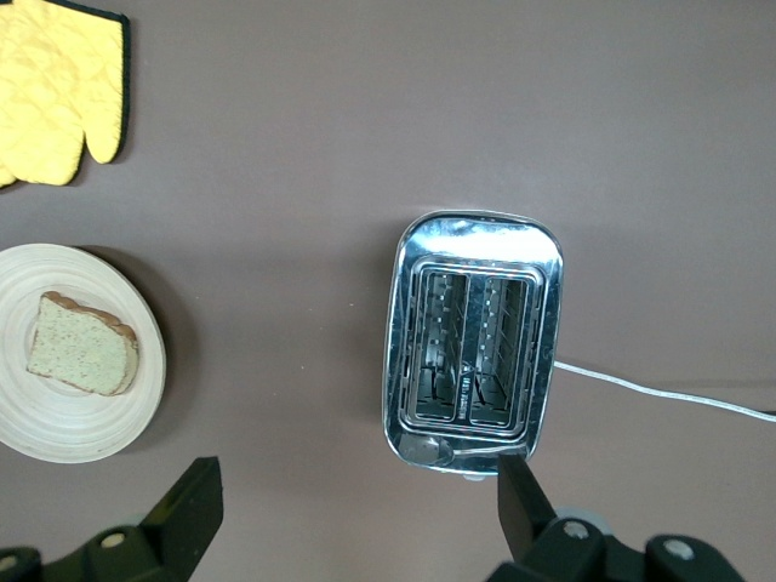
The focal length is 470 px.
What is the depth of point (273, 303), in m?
0.623
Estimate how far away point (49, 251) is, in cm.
59.7
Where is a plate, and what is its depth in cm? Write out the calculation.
Position in the image: (72, 426)
Opposite edges: (83, 251), (83, 462)
Apparent span = 462 - 251 = 211 px
Real span ≈ 29.3 cm
Distance from the camera = focal length × real span / apparent span = 470 × 29.3 / 211 = 65.3 cm
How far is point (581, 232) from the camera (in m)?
0.576
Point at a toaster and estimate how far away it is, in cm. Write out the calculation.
Position in the image: (477, 341)
Opposite edges: (453, 471), (486, 213)
Apparent span = √((486 - 453)² + (471 - 213)²) = 260 px
Real span ≈ 24.3 cm
Distance from the camera = focal length × real span / apparent span = 470 × 24.3 / 260 = 43.9 cm
